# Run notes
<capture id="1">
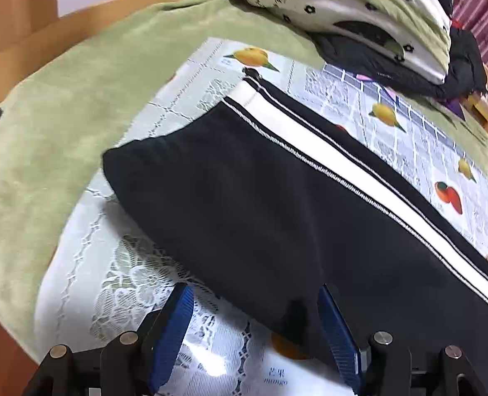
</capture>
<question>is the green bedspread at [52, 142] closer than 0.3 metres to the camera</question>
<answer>Yes.</answer>
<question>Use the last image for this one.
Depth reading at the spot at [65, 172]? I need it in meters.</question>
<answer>About 0.177 metres.</answer>
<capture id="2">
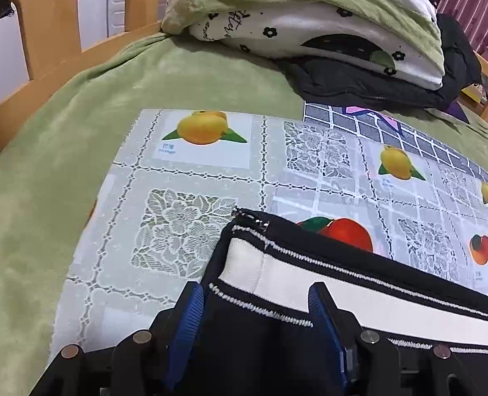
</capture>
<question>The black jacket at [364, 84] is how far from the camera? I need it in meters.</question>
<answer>Roughly 0.399 metres.</answer>
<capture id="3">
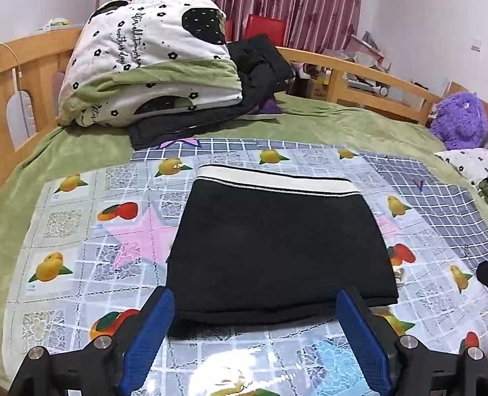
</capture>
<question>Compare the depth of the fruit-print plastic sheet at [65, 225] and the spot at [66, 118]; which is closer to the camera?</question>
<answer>The nearer one is the fruit-print plastic sheet at [65, 225].</answer>
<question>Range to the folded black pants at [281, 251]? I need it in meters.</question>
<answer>Close to 0.351 metres.</answer>
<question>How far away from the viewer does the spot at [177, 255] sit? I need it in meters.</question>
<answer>0.337 metres.</answer>
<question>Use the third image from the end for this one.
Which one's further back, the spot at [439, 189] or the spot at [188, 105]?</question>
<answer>I'd go with the spot at [439, 189].</answer>
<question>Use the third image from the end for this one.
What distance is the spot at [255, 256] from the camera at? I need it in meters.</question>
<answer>Its depth is about 0.144 metres.</answer>
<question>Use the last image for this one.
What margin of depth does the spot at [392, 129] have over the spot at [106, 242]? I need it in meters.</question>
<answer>Estimated 0.709 metres.</answer>
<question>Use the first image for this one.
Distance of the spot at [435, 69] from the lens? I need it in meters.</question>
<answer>The camera is 0.454 metres from the spot at [435, 69].</answer>
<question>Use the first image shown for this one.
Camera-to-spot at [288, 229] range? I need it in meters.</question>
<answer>Roughly 0.162 metres.</answer>
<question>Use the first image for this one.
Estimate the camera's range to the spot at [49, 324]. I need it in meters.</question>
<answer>0.116 metres or so.</answer>
